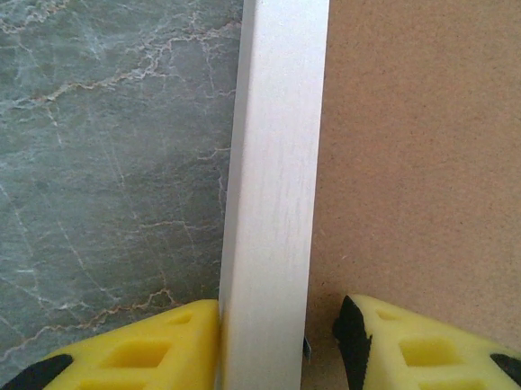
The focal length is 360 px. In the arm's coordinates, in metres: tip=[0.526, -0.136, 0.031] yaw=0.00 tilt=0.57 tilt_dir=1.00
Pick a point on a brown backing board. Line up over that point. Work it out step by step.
Brown backing board: pixel (444, 217)
Where the gripper would land: (288, 316)
Error right in the image ≈ 0.055 m
Error up in the image ≈ 0.024 m
Image right, in the arm's axes = (cos(yaw), sin(yaw)) = (cos(0.00), sin(0.00)) = (1.000, 0.000)
Image up, in the arm's axes = (-sin(yaw), cos(yaw)) = (0.000, 1.000)
Move = error right · image right + error up · image up = 0.055 · (1.000, 0.000) + 0.024 · (0.000, 1.000) = (0.055, 0.024) m
Target = tip + move = (0.526, -0.136) + (0.055, 0.024) = (0.581, -0.112) m
Length of the move = √(0.055² + 0.024²) = 0.060 m
Lined up before moving (within 0.02 m)? 0.060 ≥ 0.02, so no
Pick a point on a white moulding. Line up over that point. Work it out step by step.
White moulding: pixel (284, 21)
Where the gripper would land: (288, 316)
Error right in the image ≈ -0.003 m
Error up in the image ≈ 0.073 m
Image right, in the arm's axes = (cos(yaw), sin(yaw)) = (cos(0.00), sin(0.00)) = (1.000, 0.000)
Image up, in the arm's axes = (-sin(yaw), cos(yaw)) = (0.000, 1.000)
Move = error right · image right + error up · image up = -0.003 · (1.000, 0.000) + 0.073 · (0.000, 1.000) = (-0.003, 0.073) m
Target = tip + move = (0.526, -0.136) + (-0.003, 0.073) = (0.523, -0.063) m
Length of the move = √((-0.003)² + 0.073²) = 0.073 m
Lined up before moving (within 0.02 m)? 0.073 ≥ 0.02, so no
